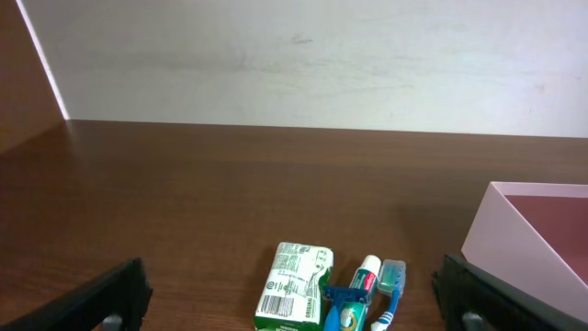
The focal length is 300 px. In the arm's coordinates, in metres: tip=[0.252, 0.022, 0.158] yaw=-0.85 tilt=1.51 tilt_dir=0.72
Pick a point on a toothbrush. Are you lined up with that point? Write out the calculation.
Toothbrush: pixel (389, 278)
Going straight down, the gripper lands: below the image
Gap right in the image ≈ 0.093 m
Gap up in the image ≈ 0.126 m
Image right, in the arm's axes = (cos(yaw), sin(yaw)) = (cos(-0.85), sin(-0.85)) = (0.660, -0.751)
Image up, in the arm's axes = (-sin(yaw), cos(yaw)) = (0.751, 0.660)
Move = gap right × image right + gap up × image up = 0.093 × (0.660, -0.751) + 0.126 × (0.751, 0.660) = (0.156, 0.013) m
Target = tip + move = (0.252, 0.022) + (0.156, 0.013) = (0.408, 0.035) m
Length of the move = √(0.156² + 0.013²) = 0.157 m
Lined up (within 0.02 m)? 0.157 ≥ 0.02, so no
